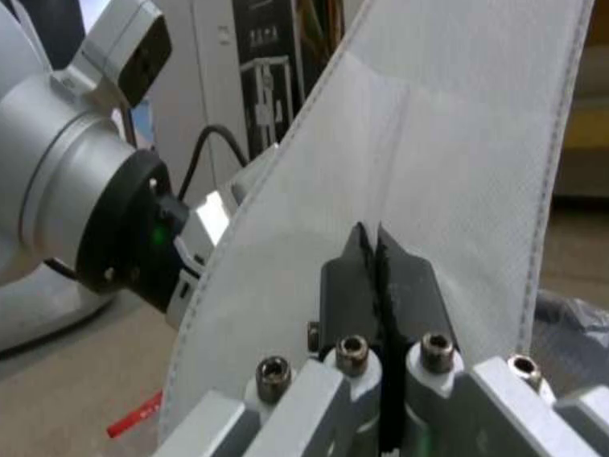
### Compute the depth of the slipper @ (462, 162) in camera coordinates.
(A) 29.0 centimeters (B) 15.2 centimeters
(B)

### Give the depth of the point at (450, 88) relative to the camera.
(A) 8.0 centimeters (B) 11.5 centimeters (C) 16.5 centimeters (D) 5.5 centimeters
(C)

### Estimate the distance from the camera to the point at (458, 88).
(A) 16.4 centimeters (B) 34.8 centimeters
(A)

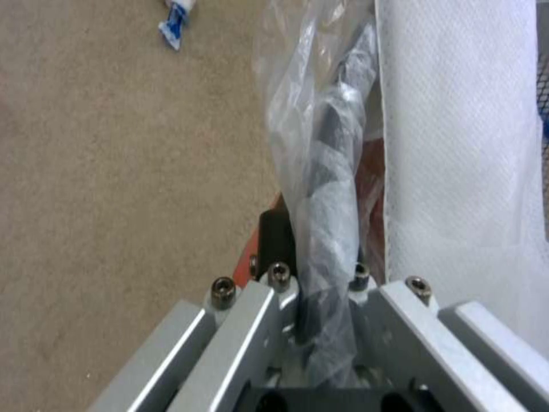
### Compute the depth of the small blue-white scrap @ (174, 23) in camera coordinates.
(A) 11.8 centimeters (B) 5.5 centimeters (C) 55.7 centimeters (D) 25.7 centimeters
(C)

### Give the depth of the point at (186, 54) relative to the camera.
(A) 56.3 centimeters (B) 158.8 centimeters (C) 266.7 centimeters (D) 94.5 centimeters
(A)

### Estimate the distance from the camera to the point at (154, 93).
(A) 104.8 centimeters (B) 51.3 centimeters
(B)

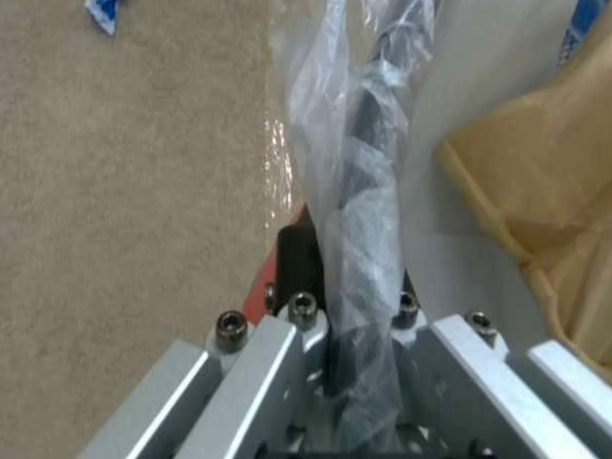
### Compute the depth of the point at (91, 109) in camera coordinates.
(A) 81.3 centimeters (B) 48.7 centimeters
(B)

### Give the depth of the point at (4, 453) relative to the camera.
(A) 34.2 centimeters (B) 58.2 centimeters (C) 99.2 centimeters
(A)

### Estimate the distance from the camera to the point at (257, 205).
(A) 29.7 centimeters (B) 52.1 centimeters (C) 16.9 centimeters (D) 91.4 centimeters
(B)

